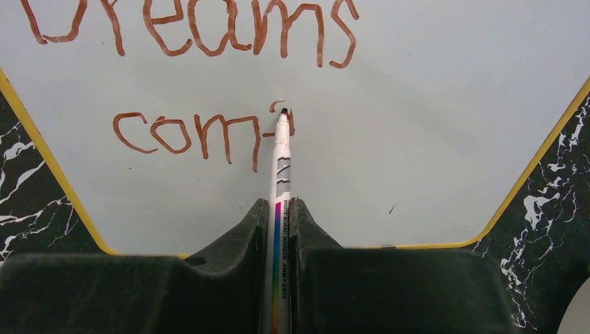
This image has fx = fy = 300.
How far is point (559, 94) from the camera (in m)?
0.192
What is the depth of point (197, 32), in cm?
15.3
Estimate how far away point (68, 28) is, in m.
0.147
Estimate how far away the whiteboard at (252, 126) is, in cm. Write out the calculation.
Physical size ≈ 33.5 cm
Opposite edges: (36, 126), (552, 126)
Size in the image = 552 - 36 = 516 px
Distance from the camera = focal length · physical size / size in the image = 300 · 33.5 / 516 = 19.5 cm
